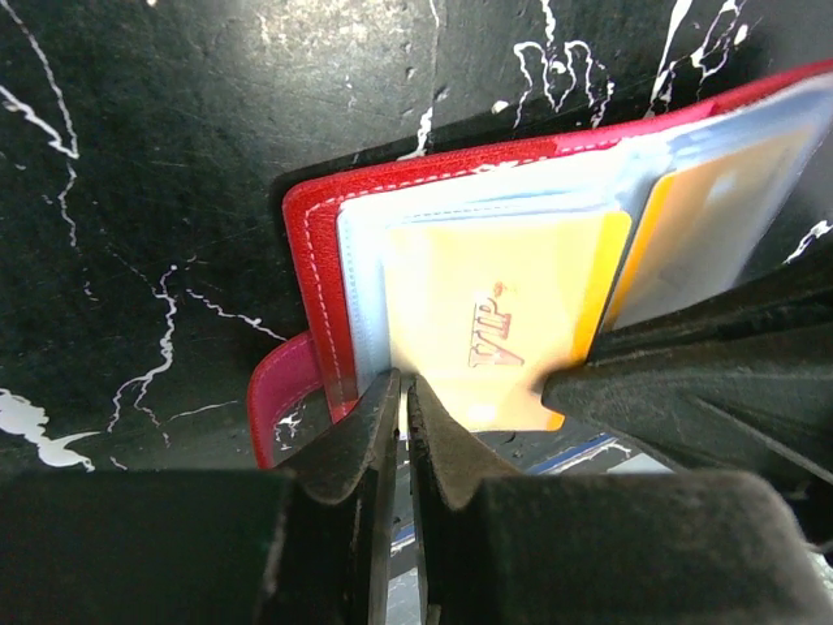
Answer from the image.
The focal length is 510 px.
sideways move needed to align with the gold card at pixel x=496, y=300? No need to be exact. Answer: 1 in to the right
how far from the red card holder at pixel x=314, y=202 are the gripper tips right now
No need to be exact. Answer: Around 3 in
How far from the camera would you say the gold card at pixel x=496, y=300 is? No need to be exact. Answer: Around 5 in
